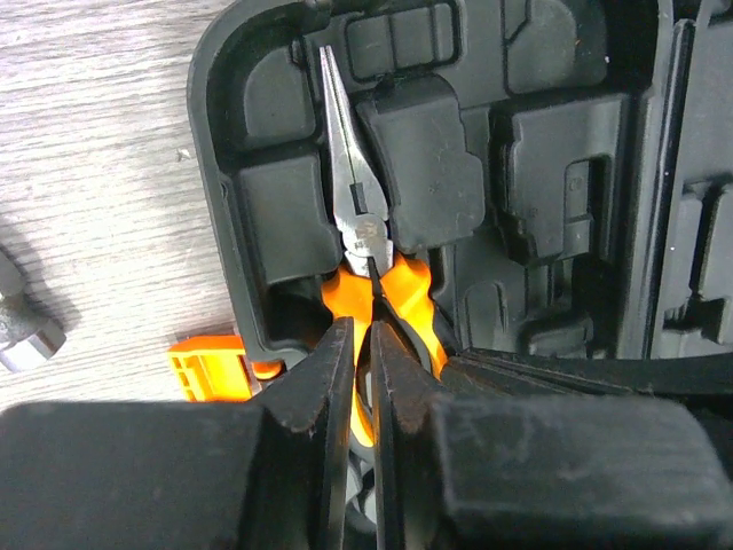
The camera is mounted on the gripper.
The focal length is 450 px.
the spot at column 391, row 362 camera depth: 4 inches
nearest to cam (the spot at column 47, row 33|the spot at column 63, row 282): The spot at column 47, row 33
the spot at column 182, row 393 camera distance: 7 inches
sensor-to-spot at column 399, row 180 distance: 6 inches
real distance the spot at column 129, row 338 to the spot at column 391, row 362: 5 inches
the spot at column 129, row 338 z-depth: 7 inches
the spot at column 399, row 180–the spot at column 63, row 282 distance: 5 inches
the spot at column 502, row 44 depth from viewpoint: 6 inches
